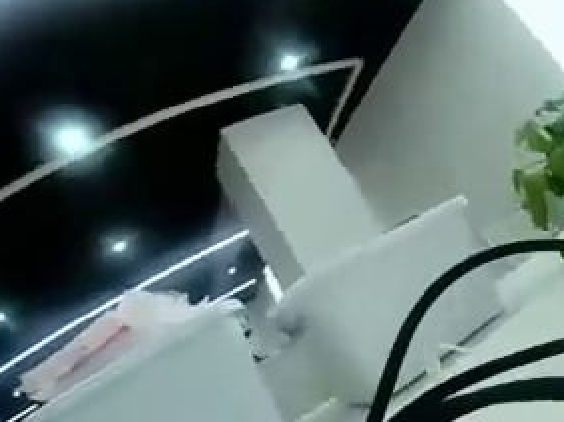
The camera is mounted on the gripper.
**What's the depth to the point at <248, 134> in m? Answer in JSON.**
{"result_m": 3.36}

**Seen from the camera, which is farther off, the point at <493, 90> or the point at <228, 138>? Answer in JSON.**
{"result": "point at <228, 138>"}

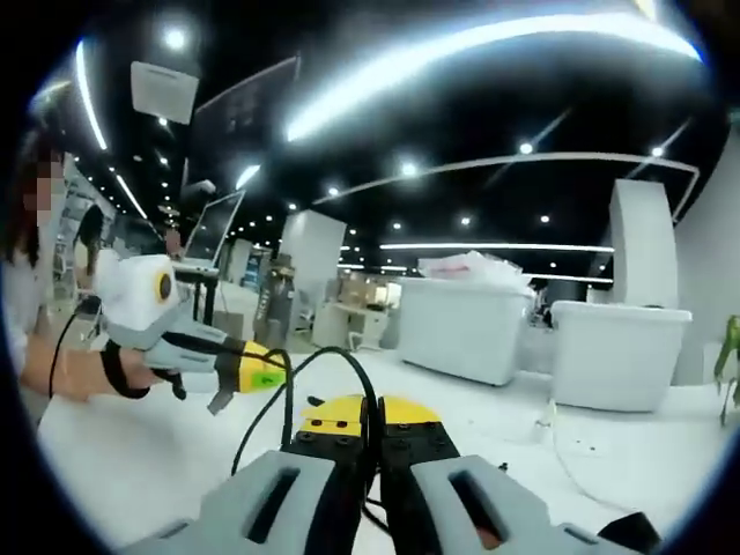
**What's the depth to the point at <436, 170> in m? Answer in JSON.**
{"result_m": 3.05}

**Seen from the camera, which is farther off, the point at <317, 138> or the point at <195, 271>? Answer in JSON.**
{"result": "point at <317, 138>"}

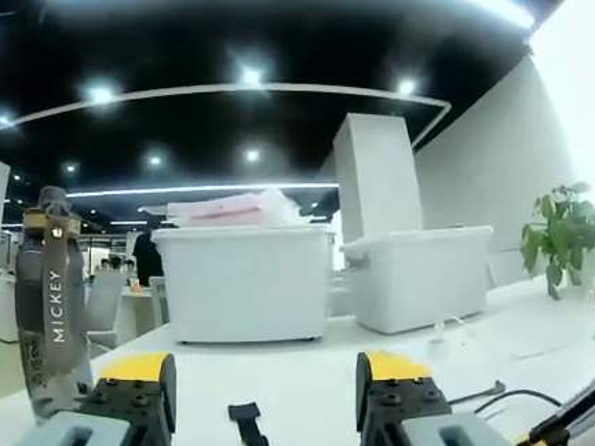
**What's the depth to the point at <165, 15> in m? Answer in JSON.**
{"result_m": 1.82}

**Seen from the camera, which is farther off, the point at <193, 183> or the point at <415, 40>? Answer in JSON.**
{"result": "point at <193, 183>"}

